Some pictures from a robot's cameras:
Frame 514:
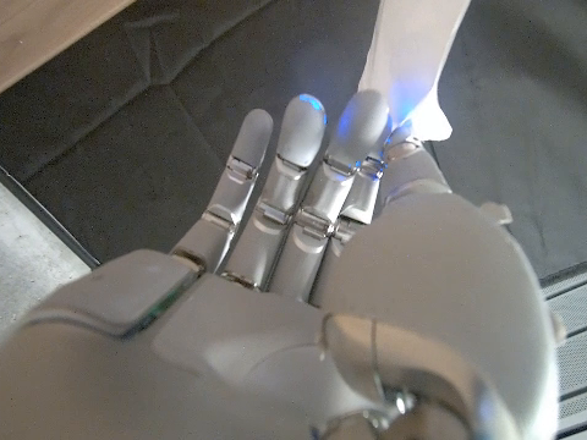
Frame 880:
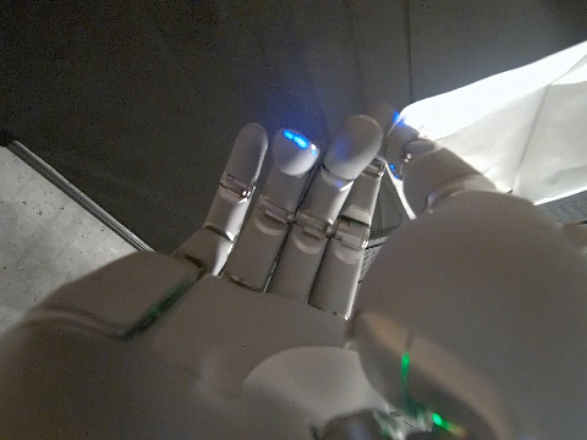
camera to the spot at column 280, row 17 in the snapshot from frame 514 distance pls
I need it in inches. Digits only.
18.1
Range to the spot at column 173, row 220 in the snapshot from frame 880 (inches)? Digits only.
27.9
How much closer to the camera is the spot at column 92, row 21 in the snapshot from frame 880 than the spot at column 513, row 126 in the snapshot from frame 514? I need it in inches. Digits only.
3.0
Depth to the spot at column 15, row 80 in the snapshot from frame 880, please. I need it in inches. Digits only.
19.1
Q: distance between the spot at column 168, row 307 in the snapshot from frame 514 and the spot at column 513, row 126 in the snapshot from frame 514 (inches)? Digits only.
26.1
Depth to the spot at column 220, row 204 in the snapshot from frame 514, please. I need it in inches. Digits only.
4.8
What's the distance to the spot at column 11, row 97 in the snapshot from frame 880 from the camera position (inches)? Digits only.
19.9
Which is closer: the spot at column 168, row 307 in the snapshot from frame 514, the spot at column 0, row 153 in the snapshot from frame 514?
spot at column 168, row 307 in the snapshot from frame 514
